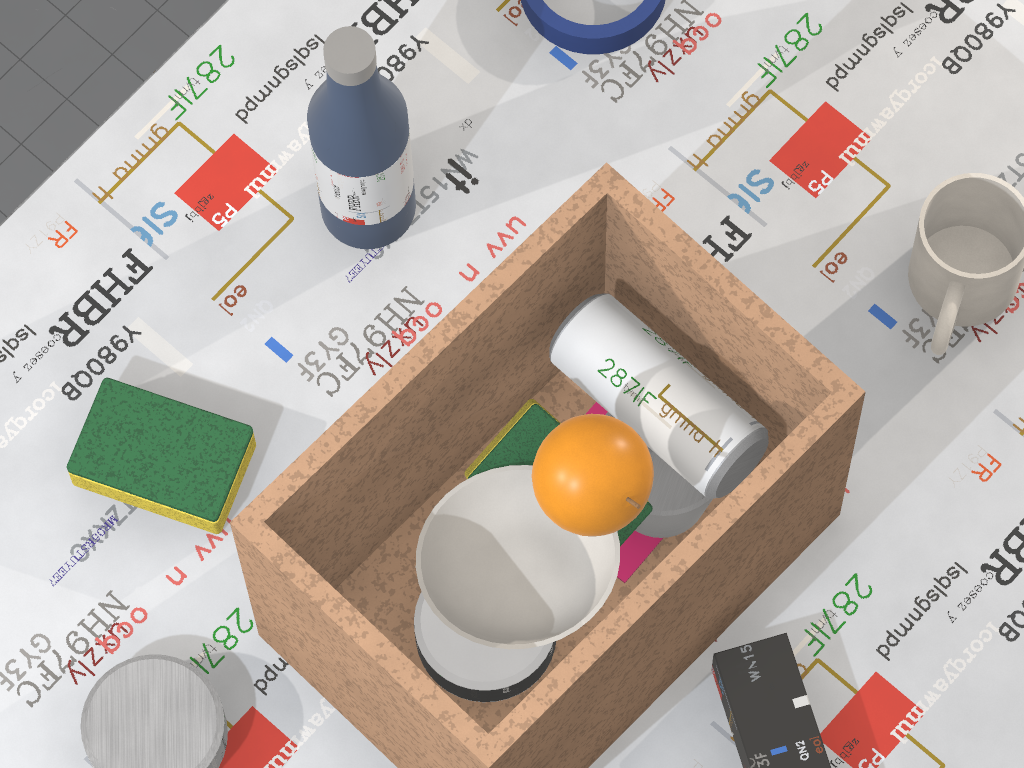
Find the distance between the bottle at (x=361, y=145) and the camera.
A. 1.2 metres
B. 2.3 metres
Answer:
B.
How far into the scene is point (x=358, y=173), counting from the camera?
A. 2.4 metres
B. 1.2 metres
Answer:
A.
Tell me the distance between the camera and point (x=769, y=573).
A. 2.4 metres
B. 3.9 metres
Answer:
A.
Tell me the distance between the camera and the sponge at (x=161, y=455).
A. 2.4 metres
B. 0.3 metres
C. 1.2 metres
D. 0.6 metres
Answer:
A.
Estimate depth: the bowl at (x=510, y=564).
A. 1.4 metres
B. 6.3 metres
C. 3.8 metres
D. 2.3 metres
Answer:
D.
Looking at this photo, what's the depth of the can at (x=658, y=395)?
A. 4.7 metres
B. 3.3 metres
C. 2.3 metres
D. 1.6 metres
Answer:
C.
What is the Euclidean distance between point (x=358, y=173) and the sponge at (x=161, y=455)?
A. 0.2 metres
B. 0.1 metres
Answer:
A.
